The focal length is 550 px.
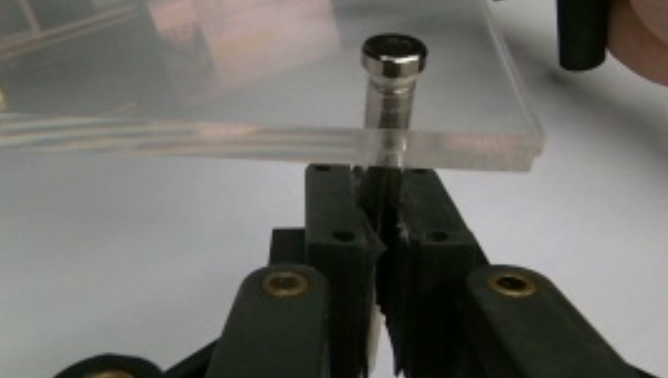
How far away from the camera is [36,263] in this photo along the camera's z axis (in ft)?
0.550

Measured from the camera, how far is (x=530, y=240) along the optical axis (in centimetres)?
23.3

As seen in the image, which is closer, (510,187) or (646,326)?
(646,326)

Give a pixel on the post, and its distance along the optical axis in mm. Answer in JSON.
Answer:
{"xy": [394, 89], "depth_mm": 86}

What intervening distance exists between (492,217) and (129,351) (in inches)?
6.03

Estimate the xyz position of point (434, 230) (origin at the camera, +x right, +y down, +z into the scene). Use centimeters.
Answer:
(1.5, 0.6, 8.4)

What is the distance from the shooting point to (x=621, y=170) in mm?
283

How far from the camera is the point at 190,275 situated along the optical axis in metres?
0.180

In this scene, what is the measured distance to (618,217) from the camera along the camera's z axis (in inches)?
10.18

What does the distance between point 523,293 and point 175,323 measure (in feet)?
0.408

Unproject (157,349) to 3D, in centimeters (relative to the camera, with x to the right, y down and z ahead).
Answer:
(-5.3, 4.8, 16.2)

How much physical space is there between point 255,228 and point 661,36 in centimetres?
19.3

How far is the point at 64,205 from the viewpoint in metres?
0.183

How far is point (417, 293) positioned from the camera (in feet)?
0.263

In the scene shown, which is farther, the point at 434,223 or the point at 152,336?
the point at 152,336

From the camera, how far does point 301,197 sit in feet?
0.700

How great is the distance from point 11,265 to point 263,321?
0.441ft

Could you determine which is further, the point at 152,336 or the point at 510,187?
the point at 510,187
